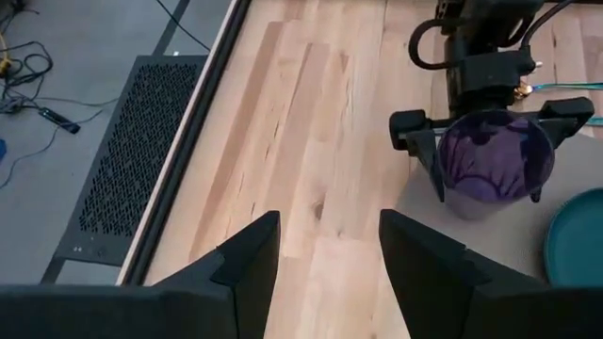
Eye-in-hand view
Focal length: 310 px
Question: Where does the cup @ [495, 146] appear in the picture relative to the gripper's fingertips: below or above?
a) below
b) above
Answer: b)

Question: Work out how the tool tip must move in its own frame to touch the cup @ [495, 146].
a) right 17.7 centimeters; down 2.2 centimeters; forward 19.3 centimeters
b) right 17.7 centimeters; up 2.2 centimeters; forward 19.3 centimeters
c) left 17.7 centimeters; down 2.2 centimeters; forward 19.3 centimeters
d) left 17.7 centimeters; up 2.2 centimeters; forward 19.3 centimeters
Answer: a)

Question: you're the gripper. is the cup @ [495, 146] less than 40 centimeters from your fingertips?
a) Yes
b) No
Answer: a)

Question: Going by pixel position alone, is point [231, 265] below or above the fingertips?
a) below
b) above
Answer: a)

